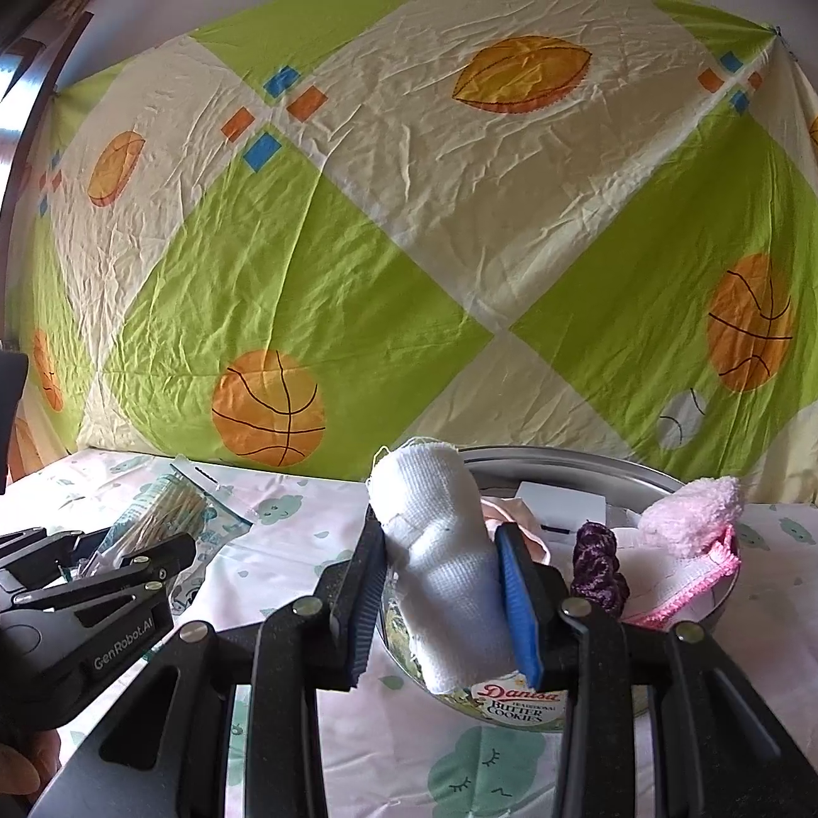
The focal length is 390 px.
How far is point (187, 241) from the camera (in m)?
0.339
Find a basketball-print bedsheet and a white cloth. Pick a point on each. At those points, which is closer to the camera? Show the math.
Basketball-print bedsheet: at (306, 236), depth: about 33.2 cm
White cloth: at (421, 489), depth: about 11.9 cm
Depths: 11.9 < 33.2
Closer: white cloth
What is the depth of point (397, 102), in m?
0.280
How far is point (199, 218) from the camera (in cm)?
33.0
